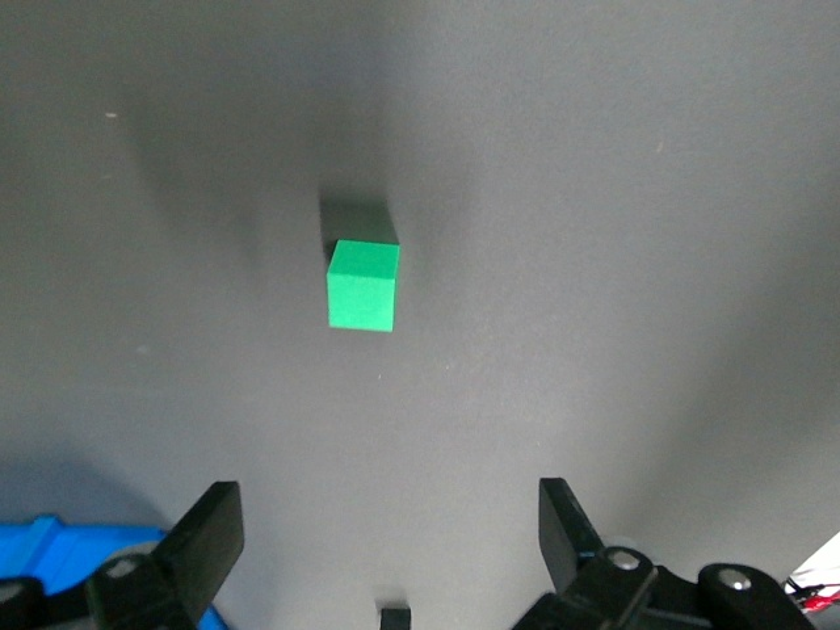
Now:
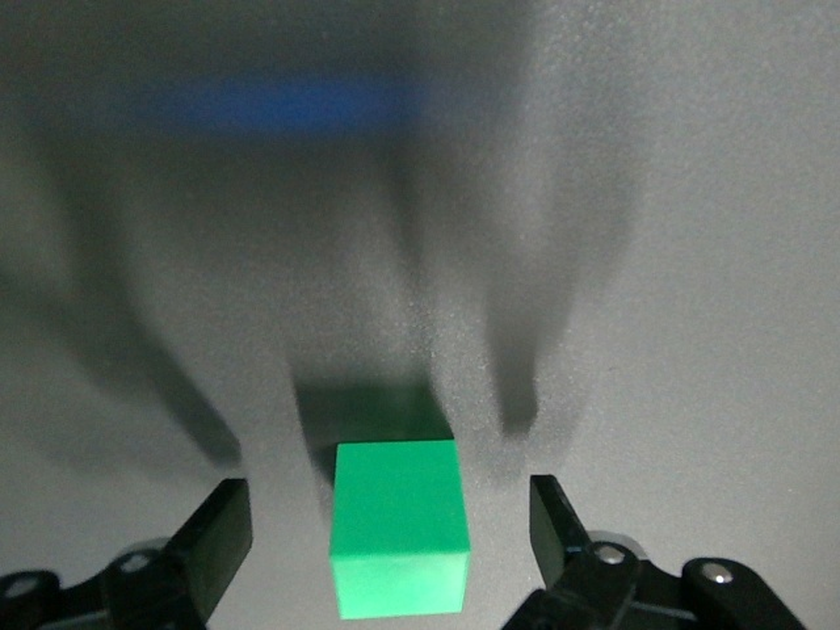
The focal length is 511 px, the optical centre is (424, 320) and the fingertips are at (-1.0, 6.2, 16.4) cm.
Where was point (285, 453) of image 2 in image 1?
[308, 242]
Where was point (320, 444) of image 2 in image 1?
[329, 238]
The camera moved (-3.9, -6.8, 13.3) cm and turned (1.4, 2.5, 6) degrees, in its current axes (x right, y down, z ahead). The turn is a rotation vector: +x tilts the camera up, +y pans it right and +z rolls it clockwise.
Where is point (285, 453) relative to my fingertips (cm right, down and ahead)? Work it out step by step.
In image 1: (308, 242)
Lens distortion: small
With the camera's turn undone = (308, 242) rotated by (-1.4, -2.5, -6) degrees = (278, 268)
Parallax in y = 268 - 453 = -185 px
Pixels from centre = 268 - 320 = -52 px
Depth = (focal length * move down - pixels from centre * move ahead) / parallax = (511 * (-6.8) - (-52) * 13.3) / (-185) = (-3474.8 - (-691.6)) / (-185) = -2783.2 / (-185) = 15.0 cm
Right of the camera = (x - centre x) * depth / focal length = (285 - 424) * 15.0 / 511 = -4.1 cm
Down from the camera = (y - centre y) * depth / focal length = (453 - 320) * 15.0 / 511 = 3.9 cm
From the fingertips = (right, down, depth) - fingertips = (-4.1, 3.9, 15.0) - (-1.0, 6.2, 16.4) = (-3.1, -2.3, -1.4) cm
Between the fingers? no
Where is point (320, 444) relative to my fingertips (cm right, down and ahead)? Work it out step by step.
In image 1: (329, 238)
Lens distortion: small
With the camera's turn undone = (329, 238) rotated by (-1.4, -2.5, -6) degrees = (299, 262)
Parallax in y = 262 - 444 = -182 px
Pixels from centre = 262 - 320 = -58 px
Depth = (focal length * move down - pixels from centre * move ahead) / parallax = (511 * (-6.8) - (-58) * 13.3) / (-182) = (-3474.8 - (-771.4)) / (-182) = -2703.4 / (-182) = 14.9 cm
Right of the camera = (x - centre x) * depth / focal length = (320 - 424) * 14.9 / 511 = -3.0 cm
Down from the camera = (y - centre y) * depth / focal length = (444 - 320) * 14.9 / 511 = 3.6 cm
From the fingertips = (right, down, depth) - fingertips = (-3.0, 3.6, 14.9) - (-1.0, 6.2, 16.4) = (-2.0, -2.6, -1.5) cm
Between the fingers? no
